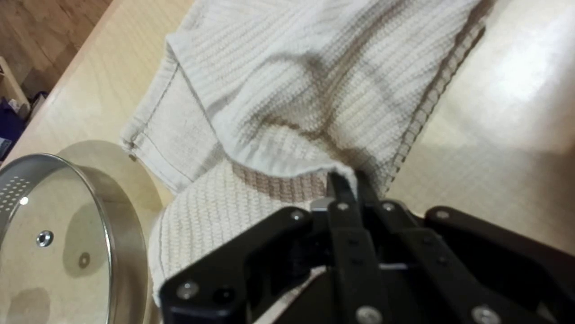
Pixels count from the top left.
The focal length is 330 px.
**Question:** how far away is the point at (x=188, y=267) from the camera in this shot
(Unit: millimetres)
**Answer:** 94 mm.

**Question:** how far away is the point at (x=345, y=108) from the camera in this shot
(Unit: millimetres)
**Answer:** 173 mm.

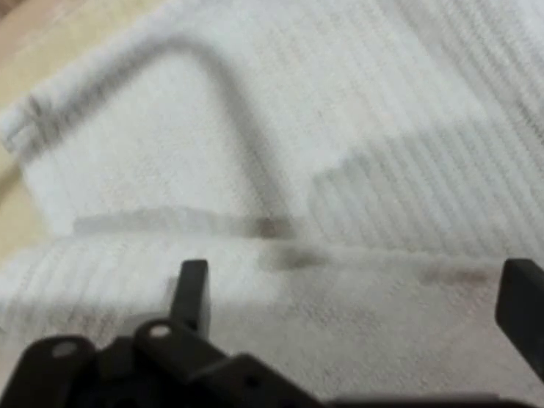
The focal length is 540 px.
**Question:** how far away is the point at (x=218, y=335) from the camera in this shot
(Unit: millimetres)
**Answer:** 203 mm.

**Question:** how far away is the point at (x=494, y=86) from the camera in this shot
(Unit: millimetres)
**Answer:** 207 mm.

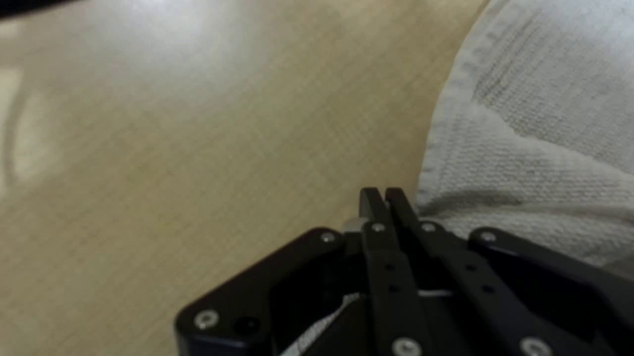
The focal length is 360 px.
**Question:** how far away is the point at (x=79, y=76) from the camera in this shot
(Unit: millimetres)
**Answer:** 179 mm.

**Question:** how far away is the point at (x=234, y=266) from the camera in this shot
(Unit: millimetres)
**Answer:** 174 mm.

